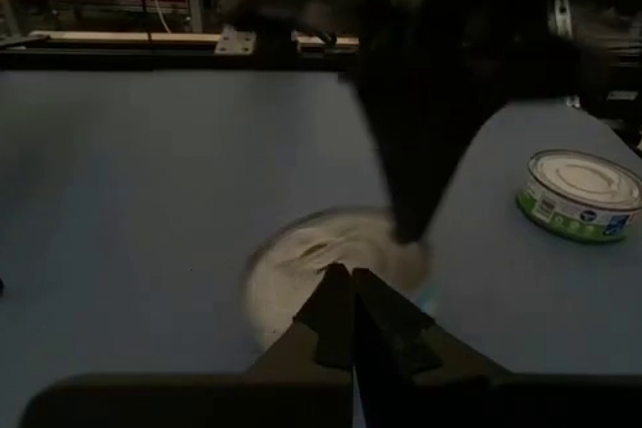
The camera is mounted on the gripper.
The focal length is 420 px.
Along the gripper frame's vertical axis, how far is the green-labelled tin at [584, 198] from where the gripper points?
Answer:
You'd move 3.3 centimeters down.
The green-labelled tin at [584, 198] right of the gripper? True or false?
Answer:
True.
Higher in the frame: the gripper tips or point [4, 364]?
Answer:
The gripper tips are higher in the frame.
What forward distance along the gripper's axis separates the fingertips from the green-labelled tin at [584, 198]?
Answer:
Close to 18.5 centimeters.
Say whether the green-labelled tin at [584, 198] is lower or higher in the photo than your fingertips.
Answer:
The green-labelled tin at [584, 198] is higher in the photo.
